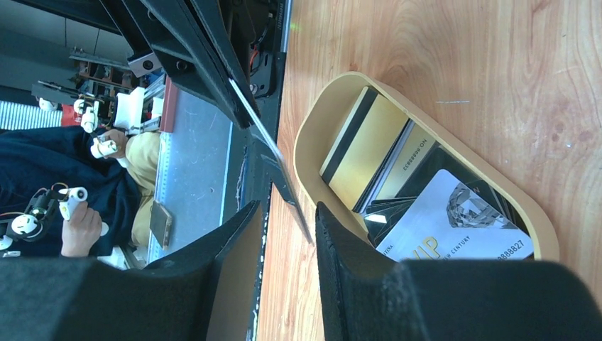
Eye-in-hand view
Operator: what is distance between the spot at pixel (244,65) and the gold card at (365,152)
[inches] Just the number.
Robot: 4.4
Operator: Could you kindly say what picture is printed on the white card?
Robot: A cut diamond
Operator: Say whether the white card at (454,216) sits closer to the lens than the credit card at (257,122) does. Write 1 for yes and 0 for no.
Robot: 0
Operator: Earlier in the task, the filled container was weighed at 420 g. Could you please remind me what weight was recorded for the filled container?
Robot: 420 g
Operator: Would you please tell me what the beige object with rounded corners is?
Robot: It is an open box.
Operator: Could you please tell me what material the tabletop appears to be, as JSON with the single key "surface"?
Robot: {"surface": "light brown wood grain"}
